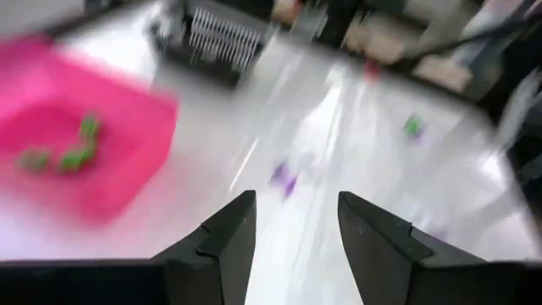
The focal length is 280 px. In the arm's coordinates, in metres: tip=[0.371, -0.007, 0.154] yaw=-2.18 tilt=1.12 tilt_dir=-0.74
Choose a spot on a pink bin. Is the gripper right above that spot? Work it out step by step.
Pink bin: pixel (53, 90)
Spot straight below the gripper: below the image
Gap right in the image ≈ -0.228 m
Gap up in the image ≈ 0.199 m
Image right, in the arm's axes = (cos(yaw), sin(yaw)) = (cos(-2.18), sin(-2.18)) = (-0.572, -0.820)
Image up, in the arm's axes = (-sin(yaw), cos(yaw)) = (0.820, -0.572)
Move = gap right × image right + gap up × image up = -0.228 × (-0.572, -0.820) + 0.199 × (0.820, -0.572) = (0.294, 0.073) m
New position = tip + move = (0.371, -0.007) + (0.294, 0.073) = (0.665, 0.066) m
Distance to move = √(0.294² + 0.073²) = 0.303 m
Lined up (within 0.02 m)? 0.303 ≥ 0.02, so no
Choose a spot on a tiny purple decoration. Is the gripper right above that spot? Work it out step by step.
Tiny purple decoration: pixel (283, 177)
Spot straight below the gripper: below the image
Gap right in the image ≈ 0.044 m
Gap up in the image ≈ 0.144 m
Image right, in the arm's axes = (cos(yaw), sin(yaw)) = (cos(-2.18), sin(-2.18)) = (-0.572, -0.820)
Image up, in the arm's axes = (-sin(yaw), cos(yaw)) = (0.820, -0.572)
Move = gap right × image right + gap up × image up = 0.044 × (-0.572, -0.820) + 0.144 × (0.820, -0.572) = (0.093, -0.118) m
New position = tip + move = (0.371, -0.007) + (0.093, -0.118) = (0.464, -0.125) m
Distance to move = √(0.093² + (-0.118)²) = 0.150 m
Lined up (within 0.02 m)? 0.150 ≥ 0.02, so no
